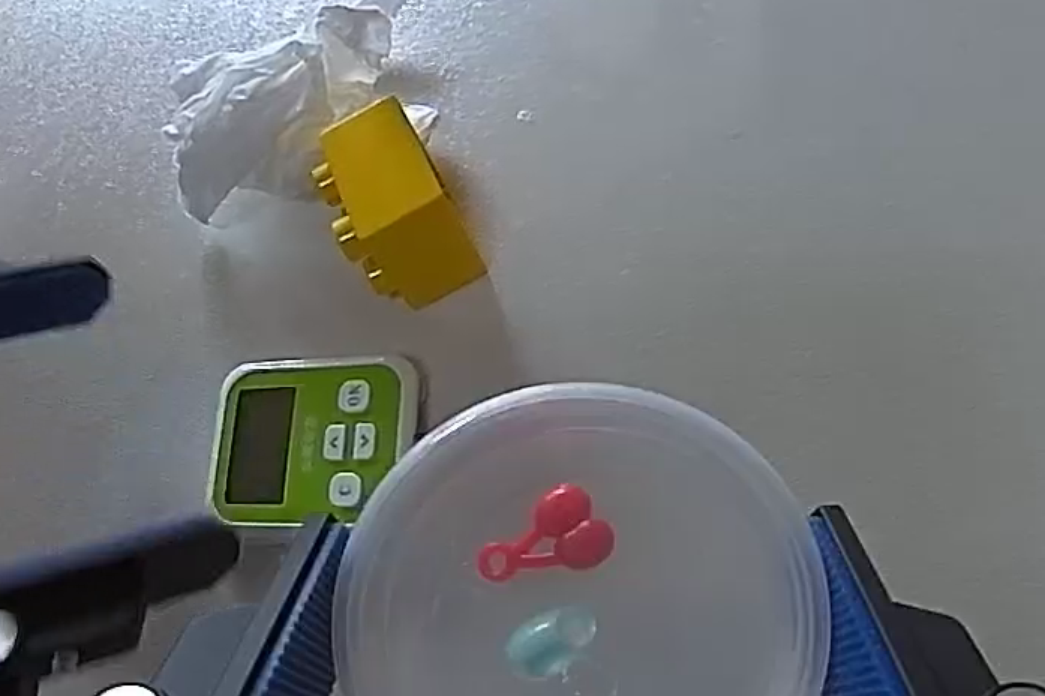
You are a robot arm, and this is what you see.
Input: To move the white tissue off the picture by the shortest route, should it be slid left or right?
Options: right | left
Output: left
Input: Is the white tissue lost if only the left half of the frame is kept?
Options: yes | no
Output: no
